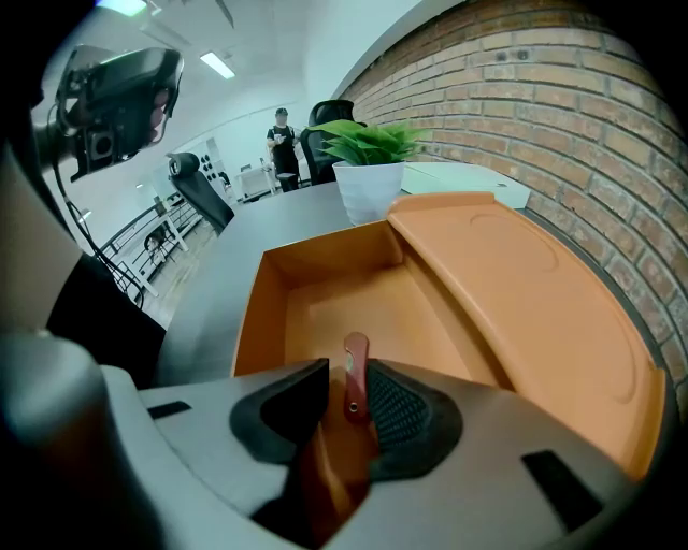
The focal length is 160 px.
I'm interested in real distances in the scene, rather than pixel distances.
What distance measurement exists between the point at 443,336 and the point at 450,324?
0.045ft

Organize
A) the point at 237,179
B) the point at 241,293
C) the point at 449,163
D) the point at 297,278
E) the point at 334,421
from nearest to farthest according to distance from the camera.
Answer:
the point at 334,421
the point at 297,278
the point at 241,293
the point at 449,163
the point at 237,179

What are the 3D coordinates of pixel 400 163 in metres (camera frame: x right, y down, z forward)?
(0.074, -0.153, 0.183)

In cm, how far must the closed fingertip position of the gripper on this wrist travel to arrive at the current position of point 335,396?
3.2

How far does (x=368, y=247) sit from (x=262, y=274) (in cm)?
10.1

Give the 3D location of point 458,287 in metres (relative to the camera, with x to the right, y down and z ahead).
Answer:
(0.058, 0.004, 0.073)

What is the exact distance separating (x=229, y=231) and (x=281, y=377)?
43.1 cm

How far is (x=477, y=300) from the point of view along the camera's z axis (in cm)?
6.6

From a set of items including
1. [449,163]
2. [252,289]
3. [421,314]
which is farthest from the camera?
[449,163]

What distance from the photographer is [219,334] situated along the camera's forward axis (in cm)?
14.7

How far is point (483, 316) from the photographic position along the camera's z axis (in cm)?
6.0

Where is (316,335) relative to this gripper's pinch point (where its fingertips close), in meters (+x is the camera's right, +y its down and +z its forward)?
(-0.018, -0.003, 0.030)

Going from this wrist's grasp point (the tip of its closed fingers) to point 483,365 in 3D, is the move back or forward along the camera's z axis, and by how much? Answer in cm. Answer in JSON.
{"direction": "back", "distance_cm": 3.1}

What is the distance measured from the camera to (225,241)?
1.045 feet

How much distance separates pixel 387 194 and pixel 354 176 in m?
0.055

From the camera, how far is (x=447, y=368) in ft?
0.325

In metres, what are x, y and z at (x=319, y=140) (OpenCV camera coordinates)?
(-0.156, -0.862, 0.821)

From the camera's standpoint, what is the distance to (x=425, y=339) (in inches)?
4.67

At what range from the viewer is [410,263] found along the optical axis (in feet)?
0.521

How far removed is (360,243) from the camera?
0.152 meters

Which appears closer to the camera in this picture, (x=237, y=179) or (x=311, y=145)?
(x=311, y=145)

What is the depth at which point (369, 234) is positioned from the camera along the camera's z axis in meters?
0.148

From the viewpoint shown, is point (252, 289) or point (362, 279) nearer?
point (252, 289)

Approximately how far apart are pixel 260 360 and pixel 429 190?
0.394 meters

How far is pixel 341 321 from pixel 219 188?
16.558 feet

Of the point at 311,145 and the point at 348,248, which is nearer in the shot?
the point at 348,248

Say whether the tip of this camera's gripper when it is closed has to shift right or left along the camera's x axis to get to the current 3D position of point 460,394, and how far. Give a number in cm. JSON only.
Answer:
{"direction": "right", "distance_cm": 5.5}
